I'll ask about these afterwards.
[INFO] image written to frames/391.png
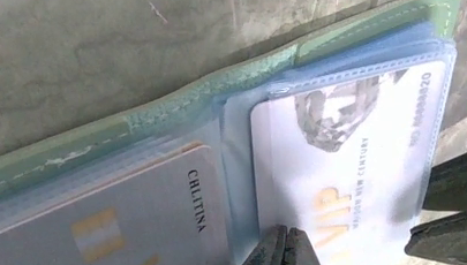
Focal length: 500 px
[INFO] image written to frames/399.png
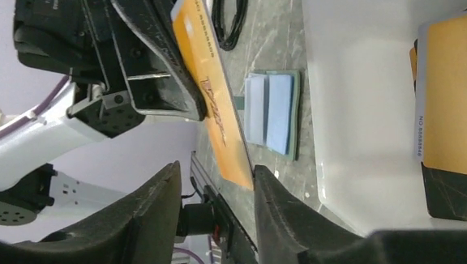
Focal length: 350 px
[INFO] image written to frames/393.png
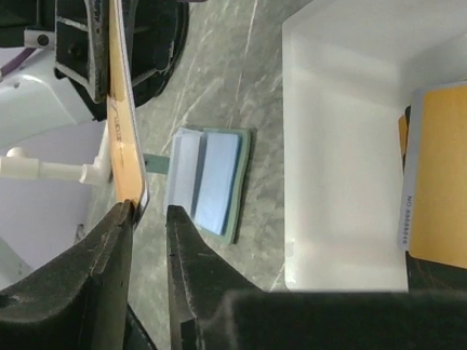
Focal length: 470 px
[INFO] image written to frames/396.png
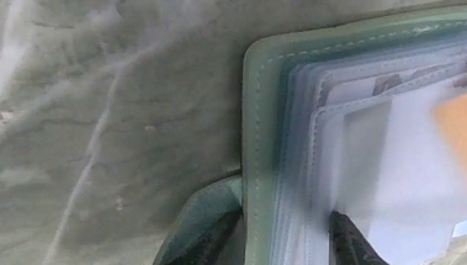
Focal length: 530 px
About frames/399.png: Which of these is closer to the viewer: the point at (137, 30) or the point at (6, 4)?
Closer: the point at (137, 30)
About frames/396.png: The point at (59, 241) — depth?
Around 13.5 cm.
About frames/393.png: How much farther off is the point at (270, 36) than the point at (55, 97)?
7.6 cm farther.
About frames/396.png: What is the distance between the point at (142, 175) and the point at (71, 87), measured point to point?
Approximately 3.0 cm.
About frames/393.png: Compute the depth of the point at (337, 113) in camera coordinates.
The camera is 25.8 cm from the point at (337, 113).
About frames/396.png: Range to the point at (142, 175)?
Roughly 13.0 cm.
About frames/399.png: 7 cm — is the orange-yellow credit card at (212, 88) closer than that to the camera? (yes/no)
no
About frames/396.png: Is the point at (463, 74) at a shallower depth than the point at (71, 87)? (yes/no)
no
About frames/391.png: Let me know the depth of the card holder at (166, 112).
10.8 cm from the camera.
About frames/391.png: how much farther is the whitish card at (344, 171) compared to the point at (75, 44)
It's 4.6 cm deeper.
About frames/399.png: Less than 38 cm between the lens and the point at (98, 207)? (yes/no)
no
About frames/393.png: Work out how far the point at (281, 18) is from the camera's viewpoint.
Looks like 41.1 cm.
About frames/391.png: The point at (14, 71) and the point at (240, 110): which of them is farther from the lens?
The point at (240, 110) sits farther back.
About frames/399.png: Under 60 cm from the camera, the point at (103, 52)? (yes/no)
yes
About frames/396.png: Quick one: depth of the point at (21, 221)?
Looks like 12.6 cm.
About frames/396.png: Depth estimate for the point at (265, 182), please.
The point at (265, 182) sits about 13.9 cm away.
